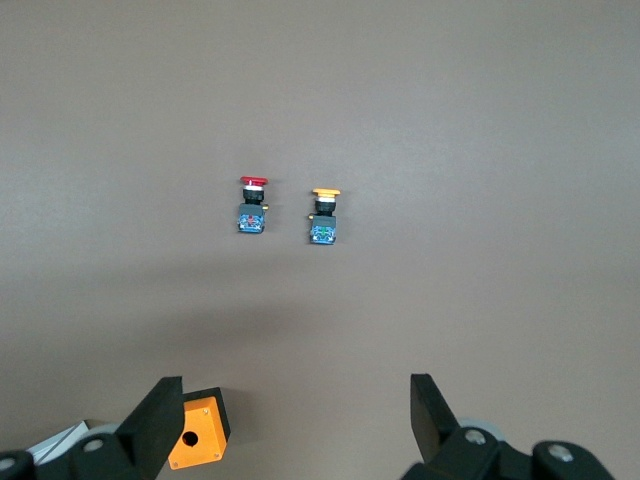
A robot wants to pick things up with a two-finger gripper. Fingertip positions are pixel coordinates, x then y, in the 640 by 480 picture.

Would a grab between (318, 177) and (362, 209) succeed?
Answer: No

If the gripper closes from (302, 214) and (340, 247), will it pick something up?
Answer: Yes

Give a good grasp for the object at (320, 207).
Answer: [[305, 214], [342, 218]]

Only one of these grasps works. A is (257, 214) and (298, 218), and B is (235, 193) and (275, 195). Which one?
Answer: B

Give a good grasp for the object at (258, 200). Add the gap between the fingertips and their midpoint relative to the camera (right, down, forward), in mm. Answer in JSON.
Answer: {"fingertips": [[234, 203], [275, 206]], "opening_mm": 58, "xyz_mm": [-97, -52, 557]}

